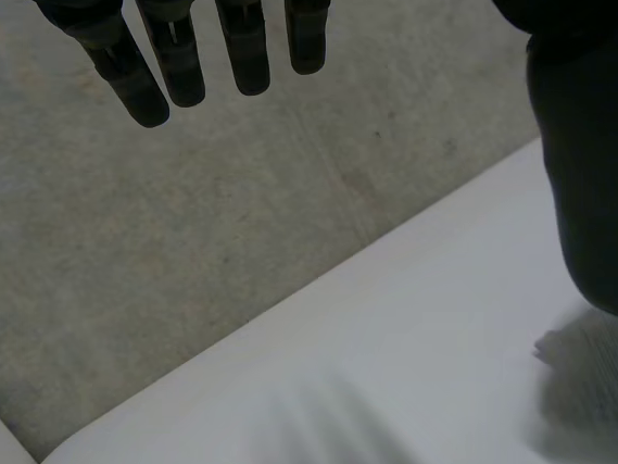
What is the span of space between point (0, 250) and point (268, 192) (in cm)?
36.4

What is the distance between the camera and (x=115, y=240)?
60.0 centimetres

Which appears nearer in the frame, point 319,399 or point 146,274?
point 319,399

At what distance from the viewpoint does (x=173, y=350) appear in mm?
636

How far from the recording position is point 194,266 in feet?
2.075

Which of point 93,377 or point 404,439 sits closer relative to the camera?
point 404,439

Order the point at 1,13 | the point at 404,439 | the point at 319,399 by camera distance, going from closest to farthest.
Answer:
the point at 404,439 < the point at 319,399 < the point at 1,13

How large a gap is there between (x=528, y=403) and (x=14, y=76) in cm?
66.5

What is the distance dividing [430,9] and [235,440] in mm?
694

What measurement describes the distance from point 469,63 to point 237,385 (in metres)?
0.637

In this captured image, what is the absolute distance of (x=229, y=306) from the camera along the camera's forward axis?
2.141ft

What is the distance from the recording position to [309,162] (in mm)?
665

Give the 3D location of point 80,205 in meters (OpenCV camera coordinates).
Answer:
(-0.310, -0.036, 0.584)

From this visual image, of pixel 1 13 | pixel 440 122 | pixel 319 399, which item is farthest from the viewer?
pixel 440 122

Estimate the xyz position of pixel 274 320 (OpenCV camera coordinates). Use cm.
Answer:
(-4.9, 12.5, 61.0)

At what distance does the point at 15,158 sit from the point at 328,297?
0.450 meters

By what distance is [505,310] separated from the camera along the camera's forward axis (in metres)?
0.362

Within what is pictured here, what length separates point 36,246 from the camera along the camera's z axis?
1.884 ft

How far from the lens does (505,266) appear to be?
42.9 centimetres

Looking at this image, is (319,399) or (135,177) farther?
(135,177)

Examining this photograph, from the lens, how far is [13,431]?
58.6cm

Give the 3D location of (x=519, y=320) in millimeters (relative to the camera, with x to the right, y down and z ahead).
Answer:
(171, 71, 341)
